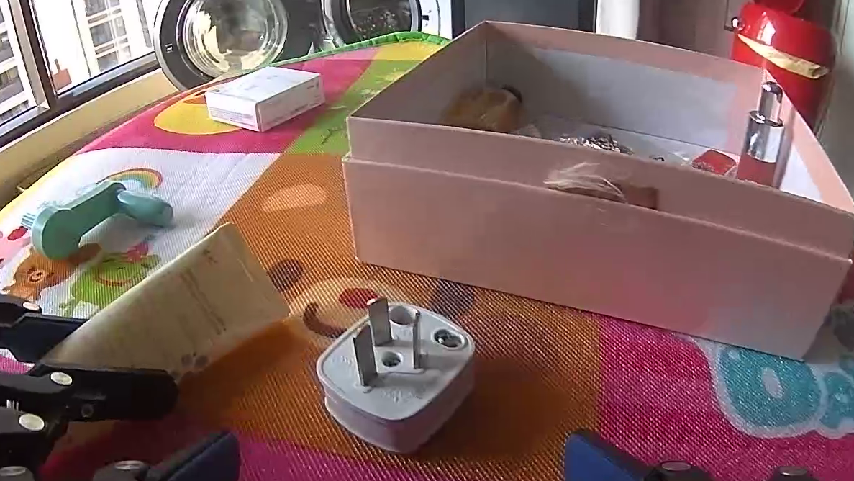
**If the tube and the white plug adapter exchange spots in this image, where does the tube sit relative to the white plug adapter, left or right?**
right

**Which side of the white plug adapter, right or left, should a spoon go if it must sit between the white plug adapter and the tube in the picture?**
left

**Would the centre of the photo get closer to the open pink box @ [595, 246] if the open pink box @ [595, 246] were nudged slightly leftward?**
yes

